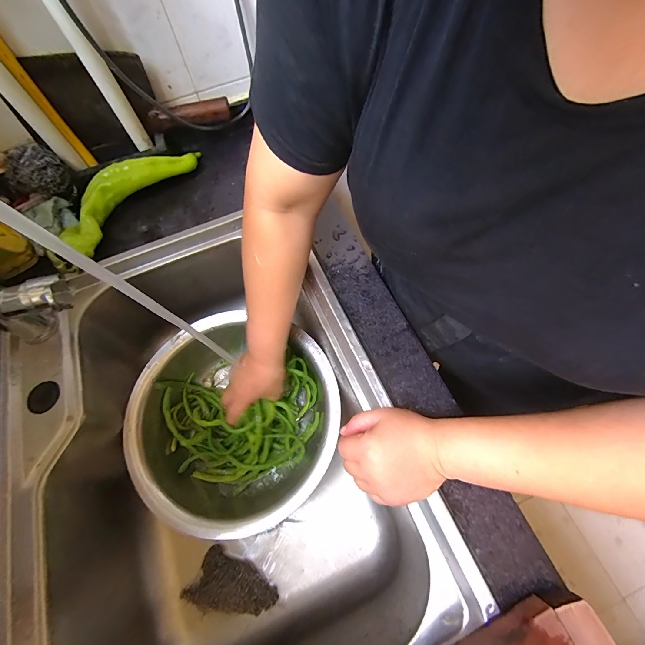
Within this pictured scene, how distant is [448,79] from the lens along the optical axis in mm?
161

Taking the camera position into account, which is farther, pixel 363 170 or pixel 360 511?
pixel 360 511

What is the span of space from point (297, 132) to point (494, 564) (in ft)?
1.379

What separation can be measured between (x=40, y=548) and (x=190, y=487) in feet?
0.610

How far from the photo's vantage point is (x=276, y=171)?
303 millimetres

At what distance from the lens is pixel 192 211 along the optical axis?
1.653 feet

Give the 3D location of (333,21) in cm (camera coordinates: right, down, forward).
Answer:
(0.6, -17.4, 18.2)

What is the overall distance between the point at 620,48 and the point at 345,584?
1.843 ft

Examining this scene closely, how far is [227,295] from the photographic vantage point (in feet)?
1.969

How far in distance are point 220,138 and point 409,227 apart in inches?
19.21

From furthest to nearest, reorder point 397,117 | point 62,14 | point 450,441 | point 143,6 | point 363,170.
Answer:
1. point 143,6
2. point 62,14
3. point 450,441
4. point 363,170
5. point 397,117

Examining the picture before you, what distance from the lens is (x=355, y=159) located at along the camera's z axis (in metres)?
0.242

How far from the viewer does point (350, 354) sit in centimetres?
38.4

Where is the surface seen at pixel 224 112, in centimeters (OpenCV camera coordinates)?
(-15.9, -34.2, 51.3)

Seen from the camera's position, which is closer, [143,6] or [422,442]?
[422,442]

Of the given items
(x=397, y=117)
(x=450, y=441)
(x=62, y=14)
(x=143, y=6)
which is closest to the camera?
(x=397, y=117)

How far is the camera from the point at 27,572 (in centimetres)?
31.9

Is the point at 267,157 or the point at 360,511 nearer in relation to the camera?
the point at 267,157

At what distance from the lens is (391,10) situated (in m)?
0.167

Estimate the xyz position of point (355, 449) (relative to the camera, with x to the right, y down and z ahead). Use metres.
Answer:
(0.032, 0.123, 0.304)

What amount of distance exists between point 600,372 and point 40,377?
0.573 metres

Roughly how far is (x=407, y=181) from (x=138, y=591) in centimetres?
59.0

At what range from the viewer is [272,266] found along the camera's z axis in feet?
1.190
